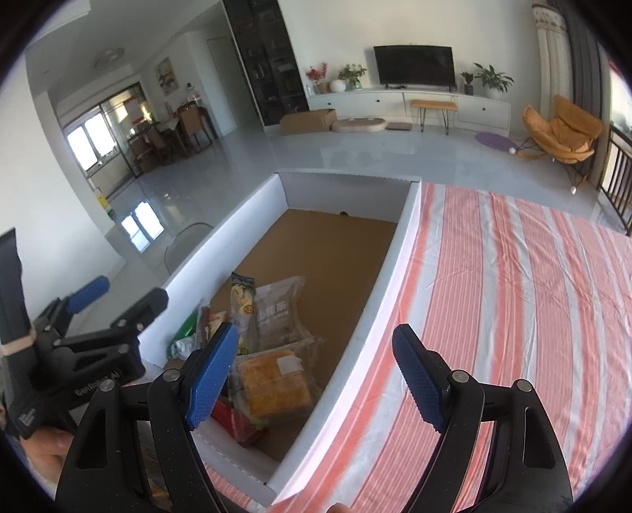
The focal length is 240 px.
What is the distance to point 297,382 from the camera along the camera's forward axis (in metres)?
0.23

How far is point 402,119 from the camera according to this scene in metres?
2.20

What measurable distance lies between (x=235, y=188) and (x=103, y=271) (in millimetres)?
1357

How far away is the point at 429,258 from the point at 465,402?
1.128 ft

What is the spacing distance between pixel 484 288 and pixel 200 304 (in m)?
0.46

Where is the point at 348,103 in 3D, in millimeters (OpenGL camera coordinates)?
(416, 1814, -2347)

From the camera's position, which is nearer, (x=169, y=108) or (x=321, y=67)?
(x=321, y=67)

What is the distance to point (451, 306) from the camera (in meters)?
0.30

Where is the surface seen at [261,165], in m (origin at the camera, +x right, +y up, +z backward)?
(-0.500, 0.959, -2.269)

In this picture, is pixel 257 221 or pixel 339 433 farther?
pixel 257 221

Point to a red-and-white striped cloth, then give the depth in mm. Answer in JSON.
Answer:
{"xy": [513, 295], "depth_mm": 277}

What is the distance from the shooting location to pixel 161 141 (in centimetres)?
320.8

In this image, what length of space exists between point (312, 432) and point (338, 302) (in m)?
0.21

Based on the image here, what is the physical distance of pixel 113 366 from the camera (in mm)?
90

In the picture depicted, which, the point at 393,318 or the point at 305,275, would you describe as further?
the point at 305,275

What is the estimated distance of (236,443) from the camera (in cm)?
20.8

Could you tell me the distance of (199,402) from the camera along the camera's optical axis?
0.226ft

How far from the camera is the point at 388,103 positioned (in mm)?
2144
